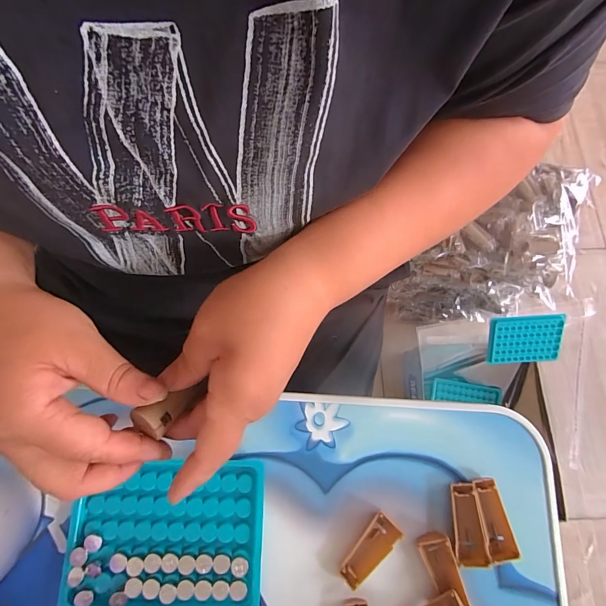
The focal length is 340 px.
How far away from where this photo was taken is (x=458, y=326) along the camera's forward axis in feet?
2.724

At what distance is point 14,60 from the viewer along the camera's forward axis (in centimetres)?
13.7

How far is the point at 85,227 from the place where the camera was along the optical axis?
0.642ft

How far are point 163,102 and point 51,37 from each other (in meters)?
0.046

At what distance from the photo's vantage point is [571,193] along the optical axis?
1.857 feet

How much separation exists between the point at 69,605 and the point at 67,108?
0.973ft

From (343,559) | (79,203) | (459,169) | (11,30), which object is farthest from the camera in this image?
(343,559)

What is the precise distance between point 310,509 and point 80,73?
0.281m

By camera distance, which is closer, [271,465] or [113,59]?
[113,59]

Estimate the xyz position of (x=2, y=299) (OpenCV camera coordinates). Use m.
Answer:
(-0.159, -0.002, 0.179)

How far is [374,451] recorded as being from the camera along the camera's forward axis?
25.2 centimetres

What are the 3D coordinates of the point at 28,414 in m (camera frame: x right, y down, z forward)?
(-0.127, 0.052, 0.157)

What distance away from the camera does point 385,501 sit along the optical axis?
0.243 m

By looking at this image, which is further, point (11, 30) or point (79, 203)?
point (79, 203)

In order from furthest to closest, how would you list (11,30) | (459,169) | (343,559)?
(343,559)
(459,169)
(11,30)

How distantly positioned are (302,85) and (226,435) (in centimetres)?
16.9

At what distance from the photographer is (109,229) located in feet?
0.638

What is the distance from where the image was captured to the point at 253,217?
0.188m

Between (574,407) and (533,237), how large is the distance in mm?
318

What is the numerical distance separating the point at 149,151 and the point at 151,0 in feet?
0.182

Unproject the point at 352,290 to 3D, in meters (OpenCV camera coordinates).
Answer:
(0.031, -0.008, 0.209)

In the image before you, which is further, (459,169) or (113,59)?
(459,169)

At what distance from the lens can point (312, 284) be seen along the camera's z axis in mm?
185
